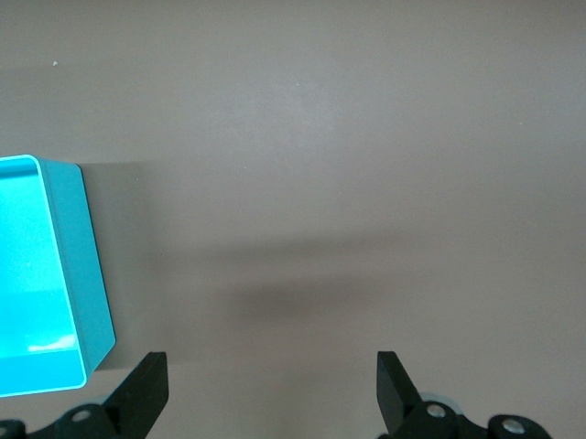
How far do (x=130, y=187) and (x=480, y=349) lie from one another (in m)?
0.626

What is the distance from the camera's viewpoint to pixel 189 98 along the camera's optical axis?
52.3 cm

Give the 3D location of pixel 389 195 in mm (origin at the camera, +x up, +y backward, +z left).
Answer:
(44, -547, -145)

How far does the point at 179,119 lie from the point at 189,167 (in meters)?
0.073

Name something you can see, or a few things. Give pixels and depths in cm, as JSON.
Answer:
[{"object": "bin", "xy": [87, 265], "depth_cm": 52.3}]

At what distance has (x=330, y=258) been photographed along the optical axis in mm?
564

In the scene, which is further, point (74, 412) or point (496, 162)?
point (496, 162)

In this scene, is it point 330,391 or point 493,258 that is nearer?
point 493,258

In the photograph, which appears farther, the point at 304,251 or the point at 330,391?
the point at 330,391

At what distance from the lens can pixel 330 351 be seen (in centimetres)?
58.9

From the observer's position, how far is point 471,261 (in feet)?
1.853

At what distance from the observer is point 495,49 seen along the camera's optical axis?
513 mm

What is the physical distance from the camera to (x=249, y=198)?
54.8 centimetres

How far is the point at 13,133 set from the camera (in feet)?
1.745

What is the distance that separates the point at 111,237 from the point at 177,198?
124 mm

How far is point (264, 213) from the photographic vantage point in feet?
1.810

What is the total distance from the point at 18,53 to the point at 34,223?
0.251 meters

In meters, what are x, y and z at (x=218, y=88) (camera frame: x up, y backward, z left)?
(0.200, -0.521, 0.114)
